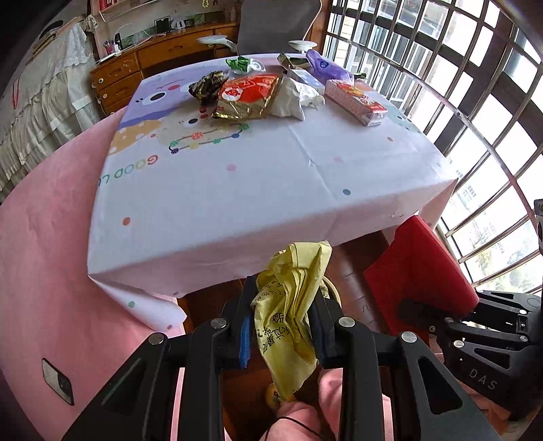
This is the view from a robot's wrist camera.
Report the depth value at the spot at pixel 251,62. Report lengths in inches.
around 14.1 inches
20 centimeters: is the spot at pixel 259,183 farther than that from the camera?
yep
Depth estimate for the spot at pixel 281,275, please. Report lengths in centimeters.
around 9.9 centimeters
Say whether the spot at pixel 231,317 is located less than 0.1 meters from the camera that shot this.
yep
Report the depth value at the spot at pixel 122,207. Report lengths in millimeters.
around 229 millimeters
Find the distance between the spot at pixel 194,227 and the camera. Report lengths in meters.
around 0.224 meters
